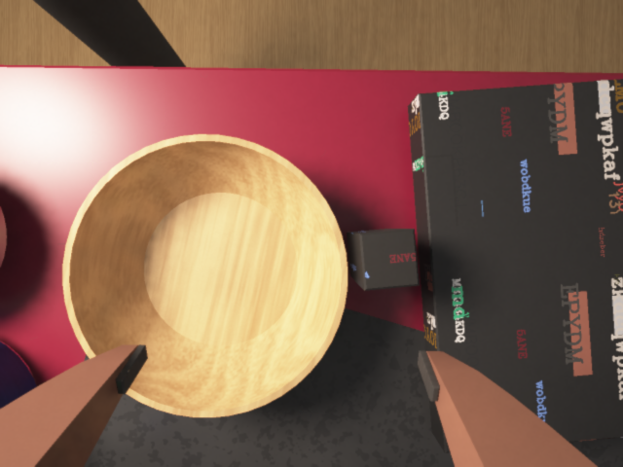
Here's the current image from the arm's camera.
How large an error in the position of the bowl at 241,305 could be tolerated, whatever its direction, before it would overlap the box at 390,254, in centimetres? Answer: 0.5 cm
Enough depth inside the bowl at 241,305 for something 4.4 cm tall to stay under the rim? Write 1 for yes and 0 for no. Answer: 0
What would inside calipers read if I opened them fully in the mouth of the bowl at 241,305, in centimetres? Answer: 11.5 cm
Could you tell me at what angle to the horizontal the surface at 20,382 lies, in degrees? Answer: 90 degrees
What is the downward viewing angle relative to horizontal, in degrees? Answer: 89 degrees
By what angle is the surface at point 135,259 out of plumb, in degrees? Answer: 43 degrees
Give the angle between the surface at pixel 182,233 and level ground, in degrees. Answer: 0 degrees
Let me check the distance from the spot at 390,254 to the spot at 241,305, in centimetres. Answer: 8.4 cm
